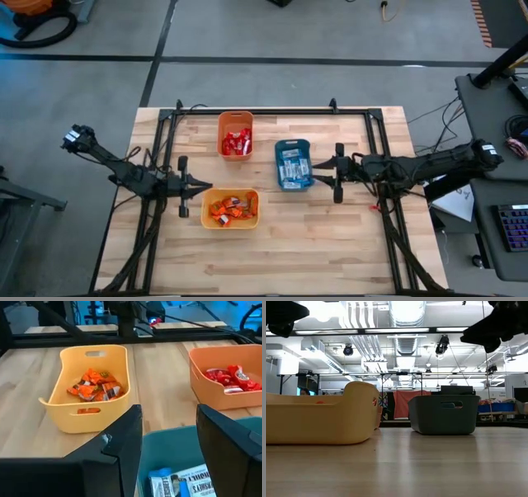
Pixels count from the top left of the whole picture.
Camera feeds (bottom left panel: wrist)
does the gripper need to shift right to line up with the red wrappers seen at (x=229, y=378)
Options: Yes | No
Yes
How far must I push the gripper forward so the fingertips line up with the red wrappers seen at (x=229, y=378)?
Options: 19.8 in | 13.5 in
13.5 in
